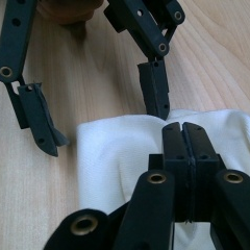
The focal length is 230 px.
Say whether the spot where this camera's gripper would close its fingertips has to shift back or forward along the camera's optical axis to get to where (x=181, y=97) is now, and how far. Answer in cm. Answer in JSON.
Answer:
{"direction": "forward", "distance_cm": 6.5}

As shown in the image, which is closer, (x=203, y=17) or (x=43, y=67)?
(x=43, y=67)

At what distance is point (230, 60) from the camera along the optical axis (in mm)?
198

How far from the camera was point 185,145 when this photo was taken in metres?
0.083

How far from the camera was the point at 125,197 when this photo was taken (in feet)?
0.323

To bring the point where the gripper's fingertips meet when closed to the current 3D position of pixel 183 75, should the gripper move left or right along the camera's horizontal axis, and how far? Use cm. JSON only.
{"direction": "right", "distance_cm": 2.2}

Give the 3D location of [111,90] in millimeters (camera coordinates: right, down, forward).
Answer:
(-9, -26, 175)

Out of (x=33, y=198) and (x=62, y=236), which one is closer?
(x=62, y=236)

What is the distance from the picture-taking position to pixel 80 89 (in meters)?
0.174

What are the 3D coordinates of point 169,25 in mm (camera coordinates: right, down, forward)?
(28, -62, 137)

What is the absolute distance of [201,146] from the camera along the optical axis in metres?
0.080

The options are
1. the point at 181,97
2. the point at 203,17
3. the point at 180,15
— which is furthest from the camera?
the point at 203,17

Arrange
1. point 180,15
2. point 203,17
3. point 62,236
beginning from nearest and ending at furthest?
point 62,236 → point 180,15 → point 203,17

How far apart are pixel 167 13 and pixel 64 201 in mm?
125

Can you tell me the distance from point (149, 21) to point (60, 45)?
9.2cm

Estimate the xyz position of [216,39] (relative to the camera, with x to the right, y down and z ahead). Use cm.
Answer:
(8.9, -8.5, 21.0)

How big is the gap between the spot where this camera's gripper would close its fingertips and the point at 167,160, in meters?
0.038

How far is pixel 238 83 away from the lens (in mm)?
185

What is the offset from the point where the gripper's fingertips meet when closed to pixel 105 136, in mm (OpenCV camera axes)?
(-36, -1, 2)

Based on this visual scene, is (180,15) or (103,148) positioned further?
(180,15)

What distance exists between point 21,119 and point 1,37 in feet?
0.131

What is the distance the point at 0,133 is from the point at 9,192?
1.50 inches

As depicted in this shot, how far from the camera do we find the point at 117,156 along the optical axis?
0.342 ft

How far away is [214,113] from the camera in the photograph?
12.5cm

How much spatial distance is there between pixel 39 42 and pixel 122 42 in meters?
0.066

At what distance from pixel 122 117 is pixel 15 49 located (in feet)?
0.189

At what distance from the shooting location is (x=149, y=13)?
0.416 ft
